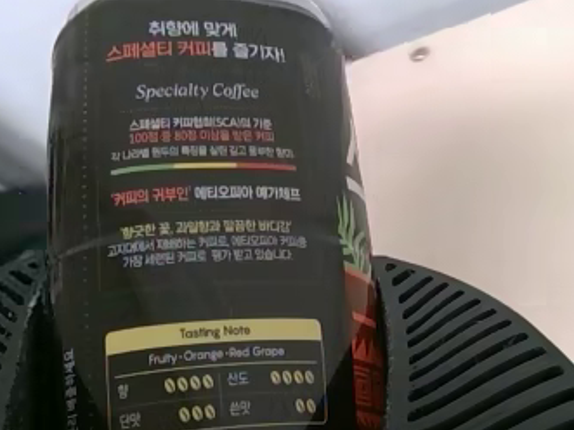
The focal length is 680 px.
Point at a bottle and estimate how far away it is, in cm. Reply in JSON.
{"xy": [217, 364], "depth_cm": 9.3}
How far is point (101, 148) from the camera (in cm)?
10.3
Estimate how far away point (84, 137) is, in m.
0.105
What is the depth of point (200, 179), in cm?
10.1
